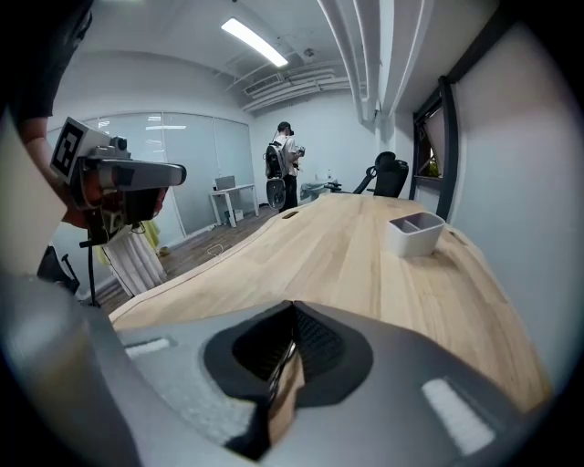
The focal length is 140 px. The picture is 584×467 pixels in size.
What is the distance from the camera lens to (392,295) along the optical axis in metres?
0.186

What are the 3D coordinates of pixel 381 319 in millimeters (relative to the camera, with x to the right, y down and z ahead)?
(123, 122, 153)

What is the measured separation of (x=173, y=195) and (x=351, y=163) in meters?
3.607

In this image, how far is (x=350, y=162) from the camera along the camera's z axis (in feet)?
8.895

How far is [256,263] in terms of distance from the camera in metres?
0.304

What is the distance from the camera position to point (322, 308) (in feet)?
0.306

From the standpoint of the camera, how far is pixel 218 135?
2.474 m

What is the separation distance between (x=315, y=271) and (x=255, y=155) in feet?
13.444

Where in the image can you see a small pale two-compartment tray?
(415,232)

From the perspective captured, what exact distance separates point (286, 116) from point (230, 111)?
136.5 centimetres

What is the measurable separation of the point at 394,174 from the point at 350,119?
2.375m

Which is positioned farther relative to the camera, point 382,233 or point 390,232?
point 382,233

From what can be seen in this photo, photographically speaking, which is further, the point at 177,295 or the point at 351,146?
the point at 351,146

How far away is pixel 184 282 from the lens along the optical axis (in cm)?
24.4

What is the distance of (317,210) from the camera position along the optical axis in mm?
670

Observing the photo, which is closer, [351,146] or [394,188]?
[394,188]

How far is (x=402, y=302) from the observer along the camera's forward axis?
169mm

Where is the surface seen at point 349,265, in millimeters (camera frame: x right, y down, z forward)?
(116, 70, 270)
